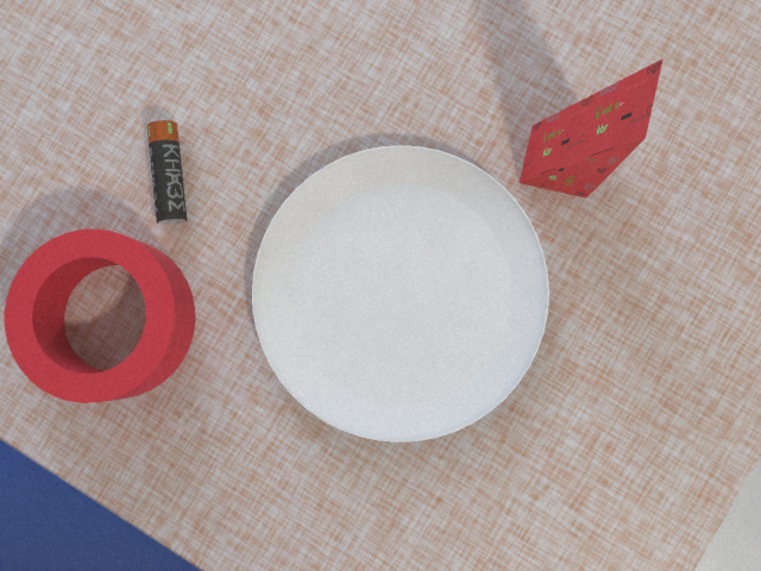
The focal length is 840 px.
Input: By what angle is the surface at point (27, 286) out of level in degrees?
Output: 0 degrees.
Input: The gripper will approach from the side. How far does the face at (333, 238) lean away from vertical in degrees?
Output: 90 degrees.
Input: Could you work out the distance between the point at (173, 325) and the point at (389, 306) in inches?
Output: 6 inches.
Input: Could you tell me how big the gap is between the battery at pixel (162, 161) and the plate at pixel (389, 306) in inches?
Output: 2 inches.
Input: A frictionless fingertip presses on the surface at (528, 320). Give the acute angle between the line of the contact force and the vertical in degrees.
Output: 26 degrees.
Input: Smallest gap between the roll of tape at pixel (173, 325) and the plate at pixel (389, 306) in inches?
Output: 2 inches.
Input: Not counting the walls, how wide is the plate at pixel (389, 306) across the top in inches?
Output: 8 inches.
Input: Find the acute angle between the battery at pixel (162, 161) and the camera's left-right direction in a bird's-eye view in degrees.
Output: 83 degrees.
